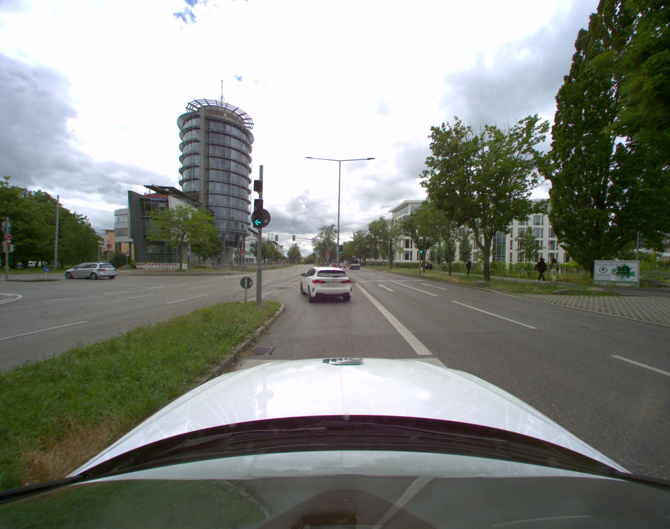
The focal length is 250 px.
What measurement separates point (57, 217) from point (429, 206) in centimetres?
5346

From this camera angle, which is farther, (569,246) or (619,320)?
(569,246)

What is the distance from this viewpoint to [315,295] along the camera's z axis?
968 centimetres

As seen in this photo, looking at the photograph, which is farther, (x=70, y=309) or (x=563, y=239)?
(x=563, y=239)

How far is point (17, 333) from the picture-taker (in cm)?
603

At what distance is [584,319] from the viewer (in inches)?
264

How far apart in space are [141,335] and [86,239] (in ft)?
148

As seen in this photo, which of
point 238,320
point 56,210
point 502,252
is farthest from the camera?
point 502,252

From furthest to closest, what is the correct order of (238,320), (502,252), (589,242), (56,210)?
(502,252) > (56,210) > (589,242) > (238,320)

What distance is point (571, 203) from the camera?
17735mm

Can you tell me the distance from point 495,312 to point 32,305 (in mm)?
17871

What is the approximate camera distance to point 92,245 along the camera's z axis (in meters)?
35.8

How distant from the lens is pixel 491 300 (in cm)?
1014

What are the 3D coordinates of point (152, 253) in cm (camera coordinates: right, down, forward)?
(-4502, -223, 6042)

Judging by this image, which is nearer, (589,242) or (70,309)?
(70,309)

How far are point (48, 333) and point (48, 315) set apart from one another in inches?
149

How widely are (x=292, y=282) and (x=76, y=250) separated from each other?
36.2 m

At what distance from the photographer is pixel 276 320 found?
704cm

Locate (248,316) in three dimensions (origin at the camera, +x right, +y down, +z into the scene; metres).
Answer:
(-2.33, 1.35, 6.40)

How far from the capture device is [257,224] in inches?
292

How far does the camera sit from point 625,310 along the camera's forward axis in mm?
7796

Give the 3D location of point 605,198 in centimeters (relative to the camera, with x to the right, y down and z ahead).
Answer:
(1593, -380, 1502)

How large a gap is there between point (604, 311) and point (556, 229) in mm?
12755
